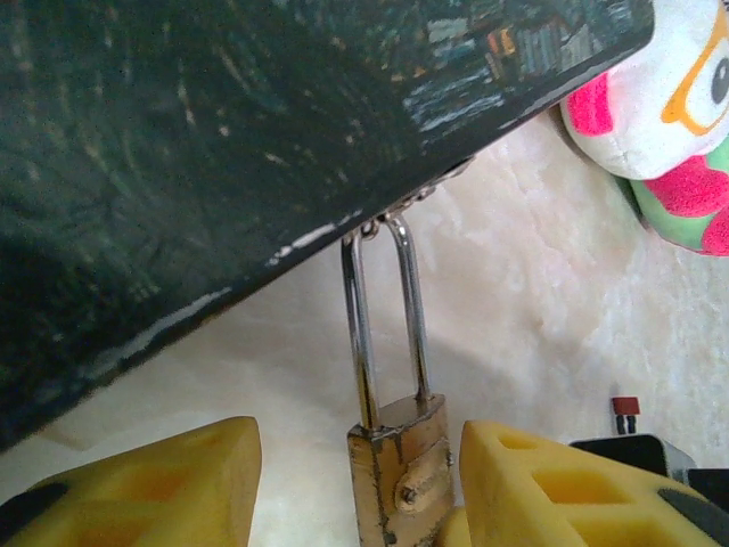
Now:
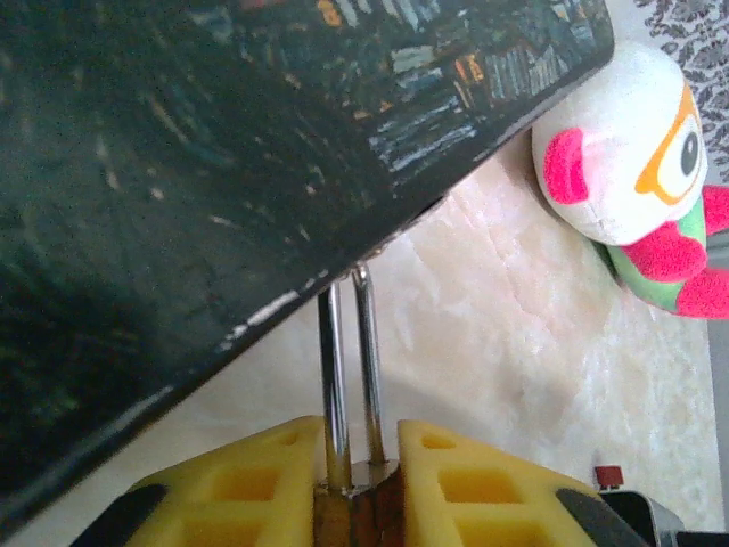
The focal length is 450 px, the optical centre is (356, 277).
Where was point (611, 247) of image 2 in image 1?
[635, 182]
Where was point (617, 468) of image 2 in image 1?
[635, 400]
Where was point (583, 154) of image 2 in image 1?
[609, 84]
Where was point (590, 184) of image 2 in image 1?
[615, 114]
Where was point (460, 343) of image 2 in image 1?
[482, 270]
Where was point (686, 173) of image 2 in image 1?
[716, 102]
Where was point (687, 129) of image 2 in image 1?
[719, 54]
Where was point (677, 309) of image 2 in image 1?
[702, 247]
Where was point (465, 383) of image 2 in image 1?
[486, 307]
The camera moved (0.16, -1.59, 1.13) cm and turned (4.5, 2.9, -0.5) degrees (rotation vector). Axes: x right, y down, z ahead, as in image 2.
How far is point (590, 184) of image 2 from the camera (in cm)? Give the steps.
Match in image 1: (615, 114)
Lens distortion: small
Without the rotation = (615, 114) rotated by (-4.5, -2.9, 0.5) degrees = (581, 159)
Shift in y = 159 − 184 = -25 px
Pixels from centre = 159 − 277 = -118 px
Depth = (focal length × move down − pixels from centre × move ahead) / shift = (450 × (-1.59) − (-118) × 1.13) / (-25) = (-715.5 − (-133.34)) / (-25) = -582.16 / (-25) = 23.3 cm
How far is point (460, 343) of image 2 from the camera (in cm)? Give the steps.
Match in image 1: (482, 270)
Lens distortion: small
Without the rotation = (482, 270) rotated by (-4.5, -2.9, 0.5) degrees = (458, 306)
Shift in y = 306 − 343 = -37 px
Pixels from centre = 306 − 277 = 29 px
Depth = (focal length × move down − pixels from centre × move ahead) / shift = (450 × (-1.59) − 29 × 1.13) / (-37) = (-715.5 − 32.77) / (-37) = -748.27 / (-37) = 20.2 cm
